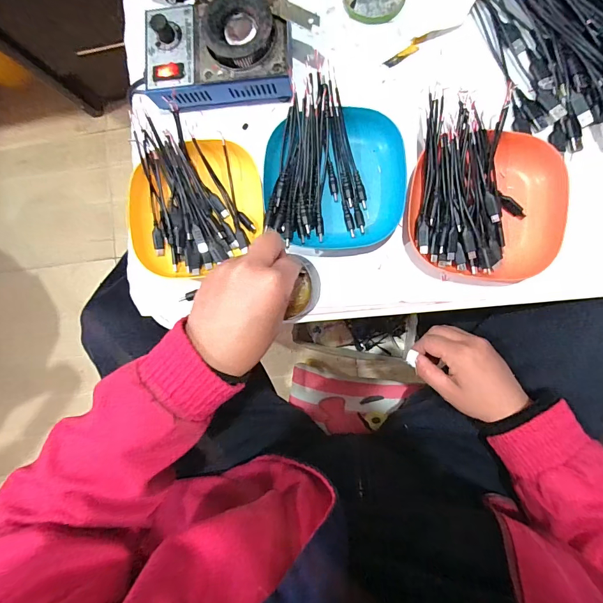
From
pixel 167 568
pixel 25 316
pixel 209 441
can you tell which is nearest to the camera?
pixel 167 568

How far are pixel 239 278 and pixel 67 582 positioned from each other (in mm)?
227

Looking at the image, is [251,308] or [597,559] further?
[597,559]

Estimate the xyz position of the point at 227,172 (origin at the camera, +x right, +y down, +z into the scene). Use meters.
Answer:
(-0.079, -0.138, 0.393)

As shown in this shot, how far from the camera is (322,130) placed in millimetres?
362

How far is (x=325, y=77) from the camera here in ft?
1.152

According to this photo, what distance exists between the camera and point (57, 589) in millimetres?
245

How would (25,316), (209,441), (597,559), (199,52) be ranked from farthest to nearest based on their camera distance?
(25,316), (209,441), (199,52), (597,559)

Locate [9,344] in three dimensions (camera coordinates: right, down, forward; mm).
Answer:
(-817, 121, 1067)

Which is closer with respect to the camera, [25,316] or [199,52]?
[199,52]

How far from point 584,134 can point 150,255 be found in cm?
45.7

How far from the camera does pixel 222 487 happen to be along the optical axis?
1.313 feet

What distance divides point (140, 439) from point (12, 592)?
105mm

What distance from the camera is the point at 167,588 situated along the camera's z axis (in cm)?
22.9

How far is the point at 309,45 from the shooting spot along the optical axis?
39.4cm

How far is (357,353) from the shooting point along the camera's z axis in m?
0.881

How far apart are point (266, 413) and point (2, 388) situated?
0.993 metres

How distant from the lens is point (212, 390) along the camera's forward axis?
0.268 metres

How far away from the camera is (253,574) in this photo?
0.221 m

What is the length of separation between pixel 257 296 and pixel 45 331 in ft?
3.413

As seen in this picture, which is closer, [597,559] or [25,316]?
[597,559]

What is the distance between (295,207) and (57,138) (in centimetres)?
95.4

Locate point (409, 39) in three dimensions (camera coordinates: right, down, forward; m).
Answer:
(0.115, -0.278, 0.380)
